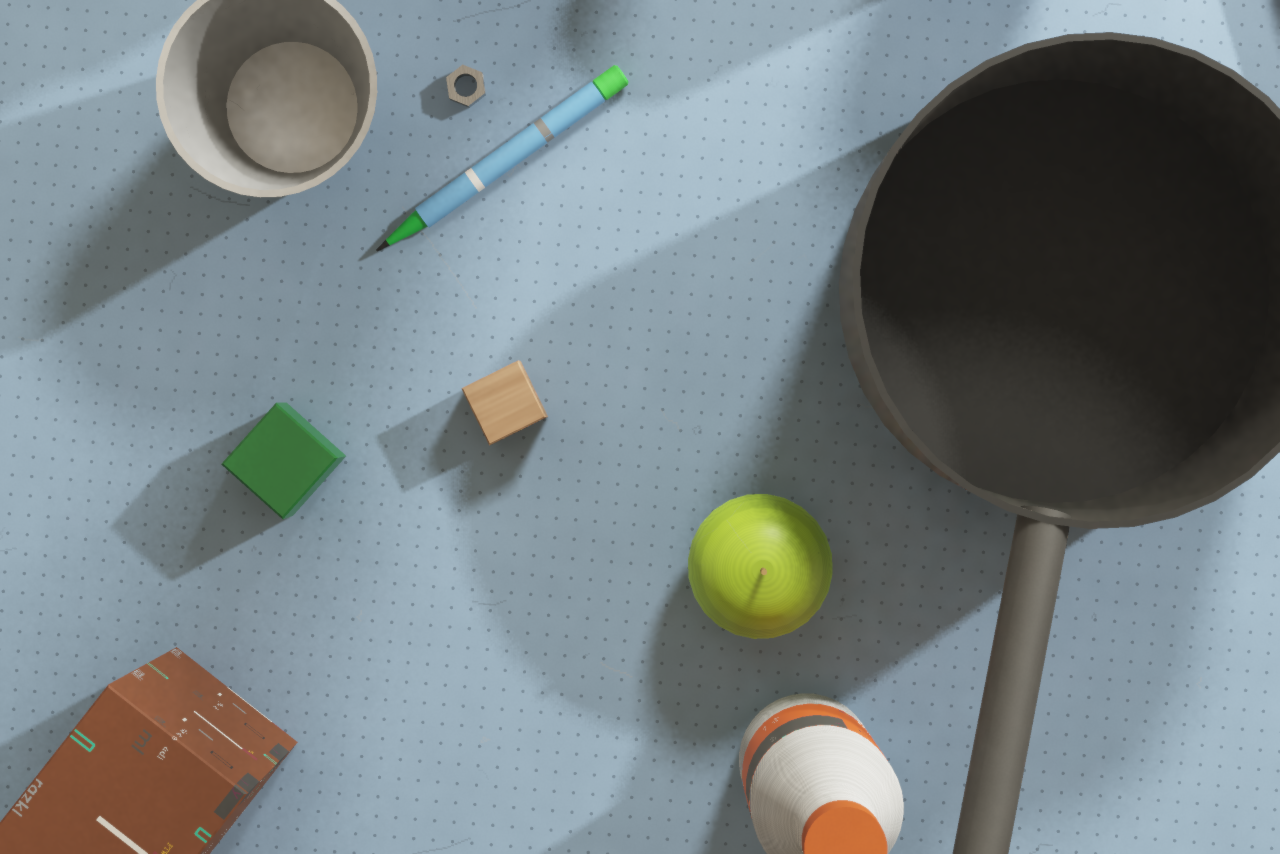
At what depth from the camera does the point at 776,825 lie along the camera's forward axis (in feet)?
3.384

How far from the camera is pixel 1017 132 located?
118.5 centimetres

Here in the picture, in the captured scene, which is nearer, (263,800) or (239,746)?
(239,746)

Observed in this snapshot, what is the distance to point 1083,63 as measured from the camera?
3.733 feet

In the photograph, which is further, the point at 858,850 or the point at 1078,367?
the point at 1078,367

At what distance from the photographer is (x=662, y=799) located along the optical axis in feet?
3.914

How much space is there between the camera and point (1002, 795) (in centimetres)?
105.7

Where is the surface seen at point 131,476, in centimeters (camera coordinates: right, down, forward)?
(-22.7, 2.2, 119.1)

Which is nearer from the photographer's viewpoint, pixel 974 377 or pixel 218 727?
pixel 218 727

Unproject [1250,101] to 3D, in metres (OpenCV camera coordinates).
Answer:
(0.248, -0.132, 1.086)

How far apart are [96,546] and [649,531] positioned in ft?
0.809

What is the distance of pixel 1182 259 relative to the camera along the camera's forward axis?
1.186 metres

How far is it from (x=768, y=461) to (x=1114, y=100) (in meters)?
0.222

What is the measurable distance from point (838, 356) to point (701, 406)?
65 millimetres

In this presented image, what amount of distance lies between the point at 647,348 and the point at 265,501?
18.2 centimetres

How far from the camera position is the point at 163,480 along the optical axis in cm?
119.1

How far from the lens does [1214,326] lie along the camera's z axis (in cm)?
118.6

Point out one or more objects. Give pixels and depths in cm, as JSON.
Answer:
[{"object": "pen", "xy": [510, 154], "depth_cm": 117.9}, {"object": "cup", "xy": [266, 92], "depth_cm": 118.5}]
